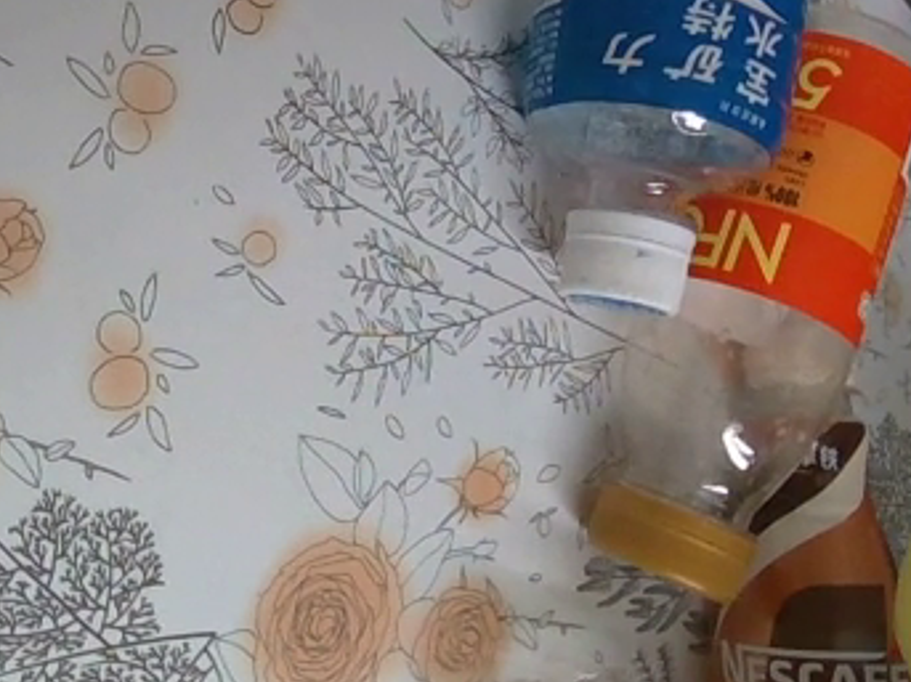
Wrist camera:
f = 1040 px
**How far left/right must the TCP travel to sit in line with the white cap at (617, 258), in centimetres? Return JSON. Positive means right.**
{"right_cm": 5.7}

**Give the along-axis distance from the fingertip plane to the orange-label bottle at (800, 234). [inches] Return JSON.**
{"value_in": 6.4}

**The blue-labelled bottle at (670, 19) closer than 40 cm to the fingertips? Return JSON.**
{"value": true}

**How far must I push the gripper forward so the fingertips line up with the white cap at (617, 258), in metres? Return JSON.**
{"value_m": 0.144}

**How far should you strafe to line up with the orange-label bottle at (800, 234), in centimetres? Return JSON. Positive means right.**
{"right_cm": 10.8}

